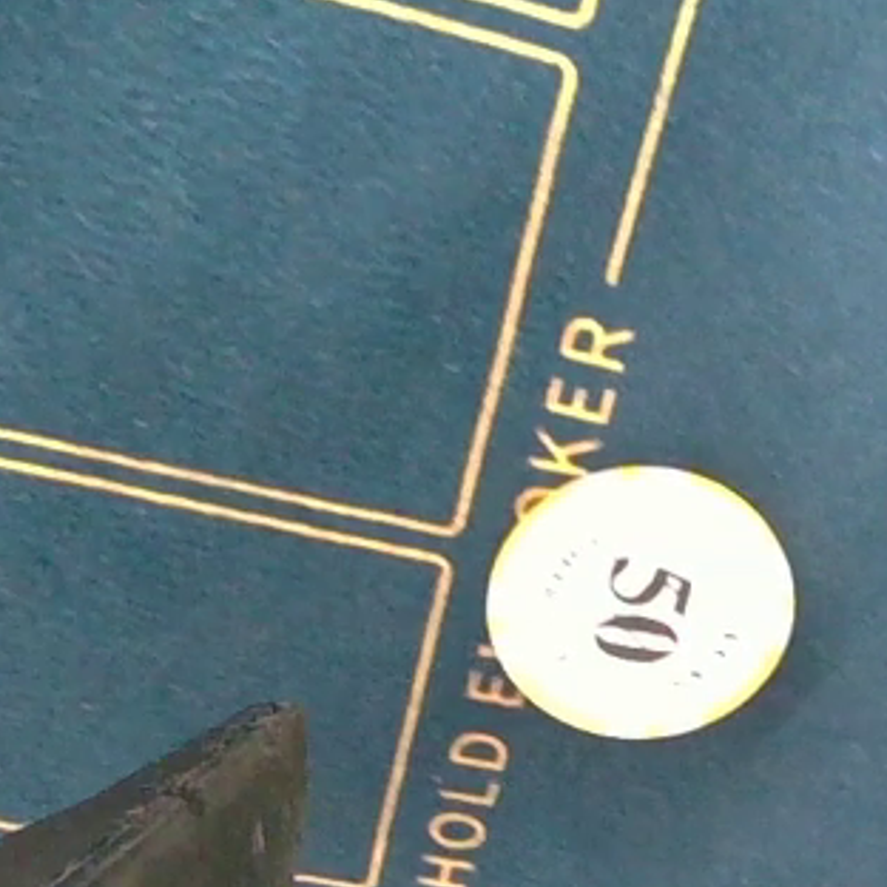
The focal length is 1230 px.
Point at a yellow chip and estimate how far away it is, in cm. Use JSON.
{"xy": [641, 589], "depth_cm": 16.0}
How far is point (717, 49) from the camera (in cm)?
13.2
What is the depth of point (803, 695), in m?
0.174
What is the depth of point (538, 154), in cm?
13.7
